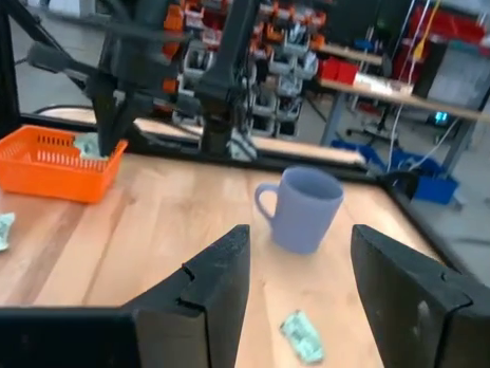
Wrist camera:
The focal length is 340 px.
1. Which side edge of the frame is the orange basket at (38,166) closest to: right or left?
left
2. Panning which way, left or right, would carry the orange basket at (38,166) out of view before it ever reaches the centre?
right
